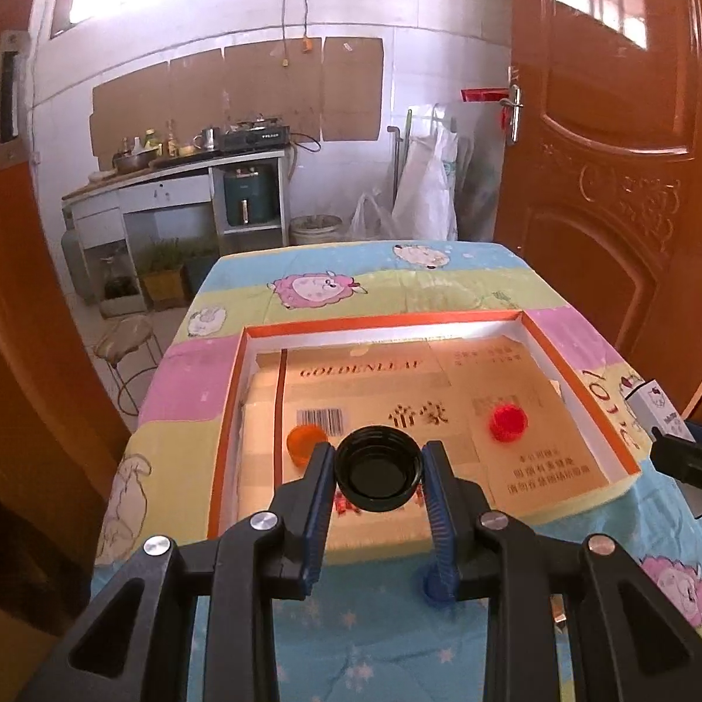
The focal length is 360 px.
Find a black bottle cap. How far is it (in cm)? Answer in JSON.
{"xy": [379, 470], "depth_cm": 11.9}
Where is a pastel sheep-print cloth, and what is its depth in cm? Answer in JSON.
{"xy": [360, 647], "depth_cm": 15.4}
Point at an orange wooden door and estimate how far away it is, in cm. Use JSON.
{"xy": [647, 154], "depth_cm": 45.5}
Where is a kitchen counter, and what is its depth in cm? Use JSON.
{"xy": [177, 176], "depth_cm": 129.8}
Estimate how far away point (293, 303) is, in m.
0.45
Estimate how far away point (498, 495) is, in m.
0.23
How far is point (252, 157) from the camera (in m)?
1.31
